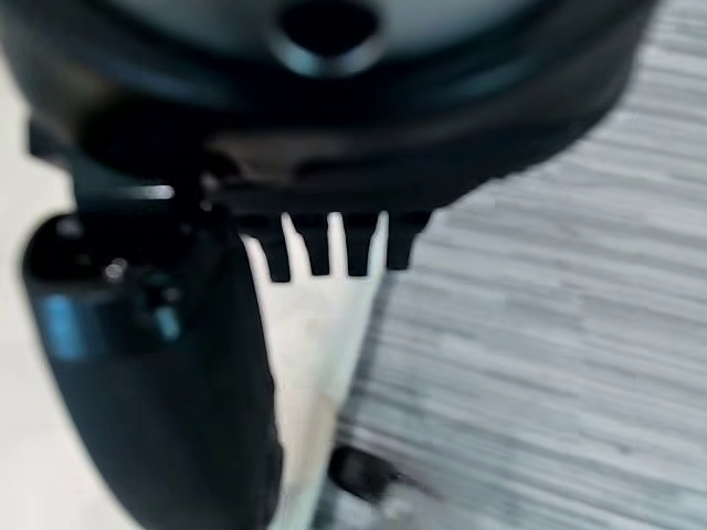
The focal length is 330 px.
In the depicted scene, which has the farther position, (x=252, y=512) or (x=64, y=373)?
(x=252, y=512)

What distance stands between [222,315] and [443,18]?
6.7 cm

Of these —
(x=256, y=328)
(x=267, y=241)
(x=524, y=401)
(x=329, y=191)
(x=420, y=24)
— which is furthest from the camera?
(x=524, y=401)

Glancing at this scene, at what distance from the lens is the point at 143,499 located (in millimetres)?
81

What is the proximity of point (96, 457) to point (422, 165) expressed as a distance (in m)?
0.093

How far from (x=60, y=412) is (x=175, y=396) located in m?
0.236

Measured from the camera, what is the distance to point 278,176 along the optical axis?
63 millimetres

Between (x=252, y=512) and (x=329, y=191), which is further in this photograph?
(x=252, y=512)

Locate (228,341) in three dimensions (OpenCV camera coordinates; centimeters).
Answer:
(-2.9, 1.5, 7.7)

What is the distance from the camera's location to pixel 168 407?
0.070 meters

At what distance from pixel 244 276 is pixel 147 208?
0.089 ft

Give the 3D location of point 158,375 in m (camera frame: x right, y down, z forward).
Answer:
(-0.038, 0.020, 0.066)

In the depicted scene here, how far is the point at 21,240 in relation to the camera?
280 mm

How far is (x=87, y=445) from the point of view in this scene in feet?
0.234

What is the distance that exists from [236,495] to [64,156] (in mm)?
91

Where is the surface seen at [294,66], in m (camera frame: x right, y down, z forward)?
(-0.008, -0.029, 0.047)

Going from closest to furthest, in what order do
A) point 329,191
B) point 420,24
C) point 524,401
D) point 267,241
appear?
point 420,24, point 329,191, point 267,241, point 524,401

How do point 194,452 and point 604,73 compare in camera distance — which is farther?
point 194,452

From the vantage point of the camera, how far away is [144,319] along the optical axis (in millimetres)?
61

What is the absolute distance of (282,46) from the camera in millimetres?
46

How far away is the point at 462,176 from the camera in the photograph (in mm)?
64

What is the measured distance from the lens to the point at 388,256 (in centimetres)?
12.2

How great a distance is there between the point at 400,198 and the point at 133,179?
5.1cm
